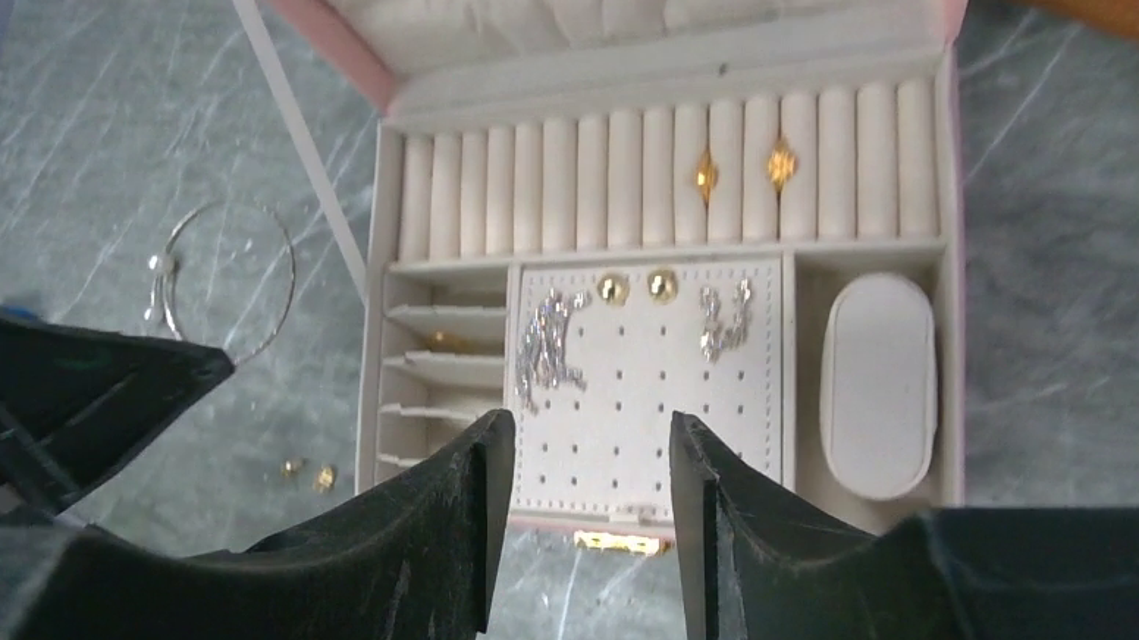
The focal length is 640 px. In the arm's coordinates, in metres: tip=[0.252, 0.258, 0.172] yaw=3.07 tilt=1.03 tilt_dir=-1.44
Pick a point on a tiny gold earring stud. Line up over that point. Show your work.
Tiny gold earring stud: at (784, 162)
Where the gripper would land: (712, 429)
Gap right in the image ≈ 0.041 m
Gap up in the image ≈ 0.097 m
Image right, in the arm's axes = (cos(yaw), sin(yaw)) = (cos(3.07), sin(3.07)) = (-0.997, 0.072)
Image up, in the arm's axes = (-sin(yaw), cos(yaw)) = (-0.072, -0.997)
Move = gap right * image right + gap up * image up = 0.041 * (-0.997, 0.072) + 0.097 * (-0.072, -0.997) = (-0.048, -0.094) m
Target = tip + move = (0.252, 0.258) + (-0.048, -0.094) = (0.204, 0.164) m
Distance to move = sqrt((-0.048)^2 + (-0.094)^2) = 0.106 m
Lined up before moving (within 0.02 m)? 0.106 >= 0.02, so no
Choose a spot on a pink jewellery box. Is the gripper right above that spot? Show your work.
Pink jewellery box: at (667, 209)
Where the gripper would land: (712, 429)
Gap right in the image ≈ -0.004 m
Gap up in the image ≈ 0.086 m
Image right, in the arm's axes = (cos(yaw), sin(yaw)) = (cos(3.07), sin(3.07)) = (-0.997, 0.072)
Image up, in the arm's axes = (-sin(yaw), cos(yaw)) = (-0.072, -0.997)
Move = gap right * image right + gap up * image up = -0.004 * (-0.997, 0.072) + 0.086 * (-0.072, -0.997) = (-0.002, -0.086) m
Target = tip + move = (0.252, 0.258) + (-0.002, -0.086) = (0.250, 0.172) m
Distance to move = sqrt((-0.002)^2 + (-0.086)^2) = 0.086 m
Lined up (within 0.02 m)? 0.086 >= 0.02, so no
